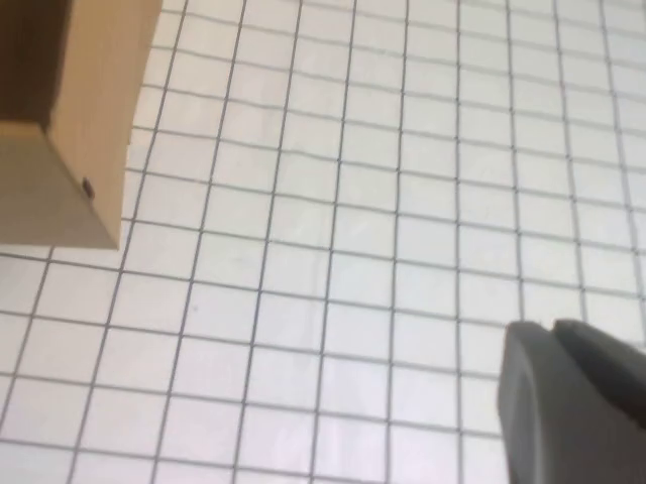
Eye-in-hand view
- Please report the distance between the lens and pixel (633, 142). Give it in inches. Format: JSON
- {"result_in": 20.6}
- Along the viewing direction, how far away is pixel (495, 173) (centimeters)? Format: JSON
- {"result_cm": 49.5}
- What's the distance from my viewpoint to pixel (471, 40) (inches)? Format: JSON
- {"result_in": 21.7}
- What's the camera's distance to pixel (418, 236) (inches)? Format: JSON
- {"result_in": 18.2}
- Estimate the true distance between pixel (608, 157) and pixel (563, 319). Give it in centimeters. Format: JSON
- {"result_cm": 15.8}
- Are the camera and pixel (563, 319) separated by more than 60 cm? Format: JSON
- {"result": false}
